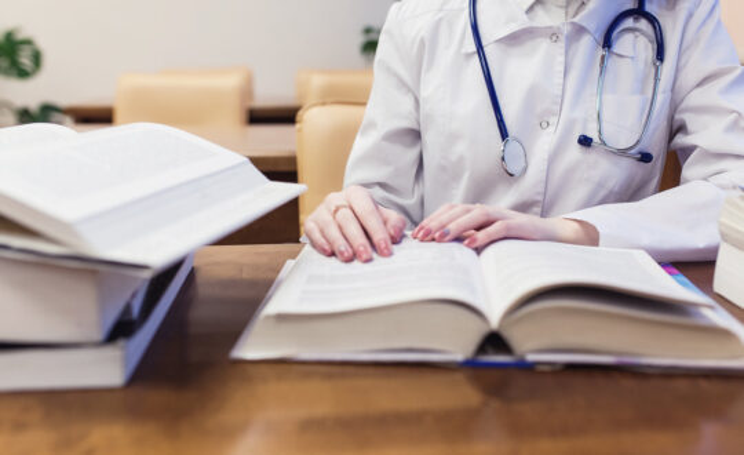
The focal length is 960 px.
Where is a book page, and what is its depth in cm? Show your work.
Location: (572, 268)
Opposite edges: (481, 265), (710, 301)
Span in the image = √((710 - 481)² + (301 - 265)²) = 232 px
Actual span ≈ 22.6 cm
Distance = focal length · actual span / span in the image = 960 · 22.6 / 232 = 93.5 cm
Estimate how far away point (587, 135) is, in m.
1.392
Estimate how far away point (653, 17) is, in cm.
138.7
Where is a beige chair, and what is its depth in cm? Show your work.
Location: (182, 99)
Opposite edges: (116, 98), (245, 101)
Span in the image = √((245 - 116)² + (101 - 98)²) = 129 px
Actual span ≈ 37.0 cm
Distance = focal length · actual span / span in the image = 960 · 37.0 / 129 = 275.3 cm
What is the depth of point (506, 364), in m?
0.894
